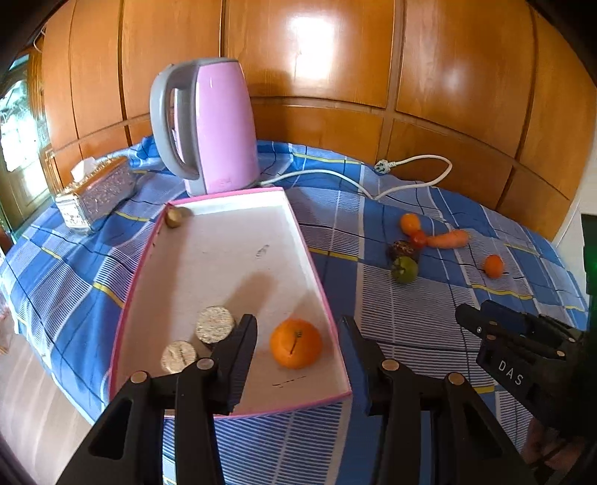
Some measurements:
1. Estimate depth: point (275,253). Measure in inches. No need to be exact. Answer in a sentence.
Point (275,253) is at a depth of 11 inches.
2. Estimate depth: point (462,224). Measure in inches. No need to be exact. Answer in a sentence.
Point (462,224) is at a depth of 14 inches.
3. Estimate depth: point (301,430). Measure in inches. No need to be exact. Answer in a sentence.
Point (301,430) is at a depth of 5 inches.
4. Estimate depth: point (445,152). Measure in inches. No need to be exact. Answer in a sentence.
Point (445,152) is at a depth of 16 inches.
5. Estimate depth: point (109,319). Measure in inches. No need to be exact. Answer in a sentence.
Point (109,319) is at a depth of 7 inches.
